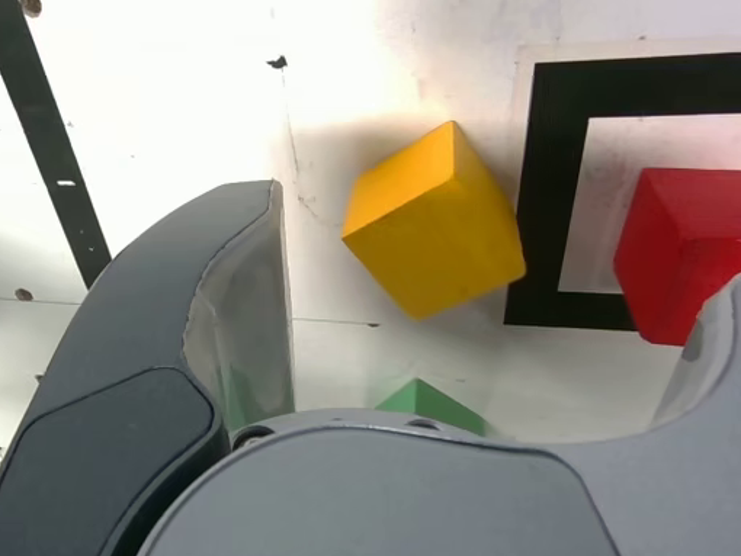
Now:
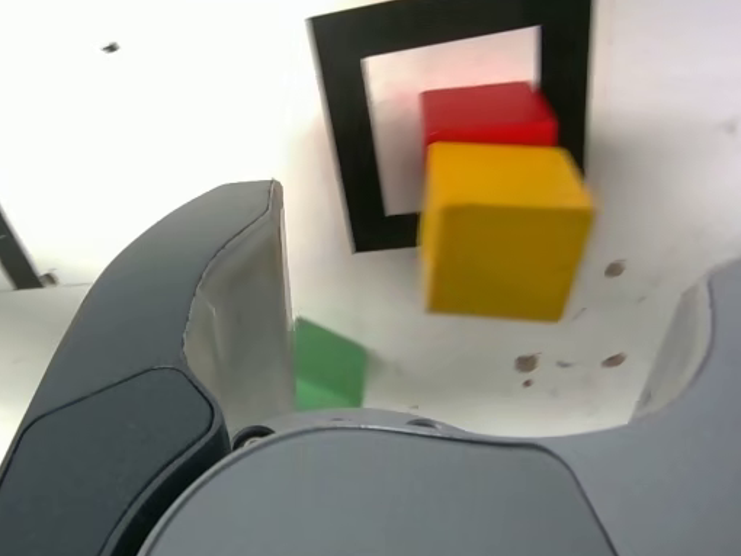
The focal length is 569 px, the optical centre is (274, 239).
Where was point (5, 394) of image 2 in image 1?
hidden
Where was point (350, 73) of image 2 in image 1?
[568, 133]
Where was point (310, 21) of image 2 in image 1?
[537, 67]
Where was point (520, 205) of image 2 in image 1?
out of view
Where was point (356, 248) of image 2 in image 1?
[506, 320]
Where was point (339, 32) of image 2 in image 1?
[568, 84]
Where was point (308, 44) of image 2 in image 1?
[526, 93]
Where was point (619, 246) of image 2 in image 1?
out of view
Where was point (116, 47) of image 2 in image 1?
[283, 62]
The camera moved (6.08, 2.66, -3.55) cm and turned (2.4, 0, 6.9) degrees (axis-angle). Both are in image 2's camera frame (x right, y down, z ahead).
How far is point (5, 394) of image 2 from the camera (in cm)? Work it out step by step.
Match in image 1: hidden, so can't triangulate
Estimated depth ≈ 37.1 cm
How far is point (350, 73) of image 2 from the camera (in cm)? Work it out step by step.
Match in image 1: (568, 133)
Lens distortion: small
Corrected for the turn = (568, 133) rotated by (-2.4, 0, -6.9) degrees = (552, 123)
Shift in x = 552 - 350 = 202 px
Pixels from centre = 552 - 274 = 278 px
Depth = (focal length * move right - pixels from centre * move ahead) / shift = (569 * 6.08 - 278 * (-3.55)) / 202 = (3459.52 - (-986.9)) / 202 = 4446.42 / 202 = 22.0 cm
